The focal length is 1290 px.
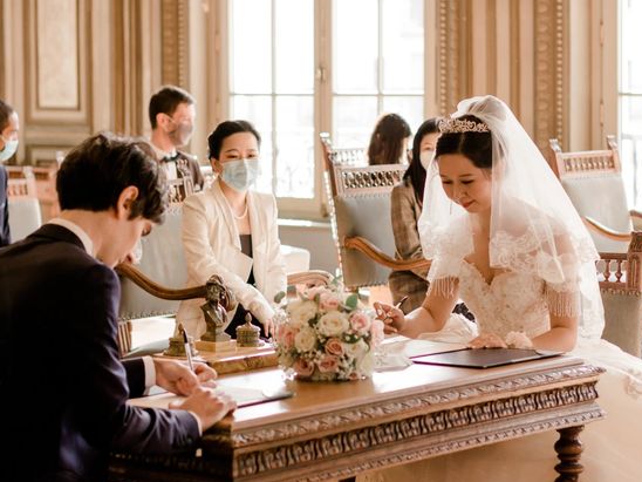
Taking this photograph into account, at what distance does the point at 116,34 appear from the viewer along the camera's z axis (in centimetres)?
877

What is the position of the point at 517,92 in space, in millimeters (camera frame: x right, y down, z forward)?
(1137, -862, 7479)

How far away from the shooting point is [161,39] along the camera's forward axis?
8.64 metres

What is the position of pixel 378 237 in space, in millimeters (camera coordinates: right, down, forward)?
(259, -16, 5747)

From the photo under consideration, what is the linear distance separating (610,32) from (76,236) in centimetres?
556

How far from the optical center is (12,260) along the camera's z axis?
2.33m

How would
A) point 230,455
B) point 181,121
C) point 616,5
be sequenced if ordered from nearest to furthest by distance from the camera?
point 230,455 → point 181,121 → point 616,5

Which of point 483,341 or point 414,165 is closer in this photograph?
point 483,341

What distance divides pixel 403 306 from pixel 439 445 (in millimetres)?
2807

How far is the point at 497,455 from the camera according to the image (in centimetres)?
326

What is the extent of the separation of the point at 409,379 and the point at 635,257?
1.87m

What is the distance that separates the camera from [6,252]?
2.35 meters

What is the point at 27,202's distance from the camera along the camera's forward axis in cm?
620

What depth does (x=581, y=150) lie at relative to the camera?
24.4 feet

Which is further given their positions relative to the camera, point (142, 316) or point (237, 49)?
point (237, 49)

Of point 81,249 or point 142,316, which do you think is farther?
point 142,316

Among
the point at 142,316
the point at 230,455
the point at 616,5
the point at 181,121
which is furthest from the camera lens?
the point at 616,5

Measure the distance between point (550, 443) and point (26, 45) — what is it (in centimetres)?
673

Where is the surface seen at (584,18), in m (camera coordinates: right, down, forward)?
(1.51, -1.27, 7.40)

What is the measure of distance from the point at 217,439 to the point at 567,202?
1887mm

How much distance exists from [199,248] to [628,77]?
3.64 metres

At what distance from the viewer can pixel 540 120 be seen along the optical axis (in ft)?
24.2

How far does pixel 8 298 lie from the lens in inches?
89.9
